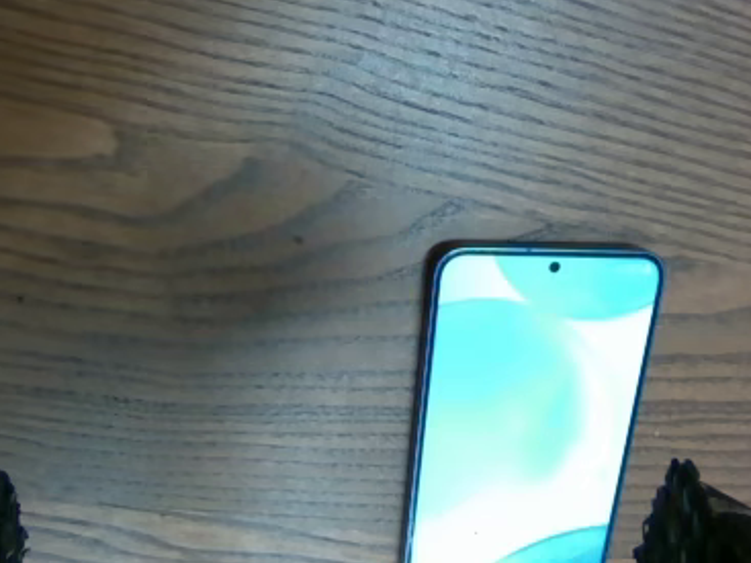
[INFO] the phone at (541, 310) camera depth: 8.1 inches.
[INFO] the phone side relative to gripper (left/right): Right.
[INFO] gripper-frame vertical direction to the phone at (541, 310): Down.
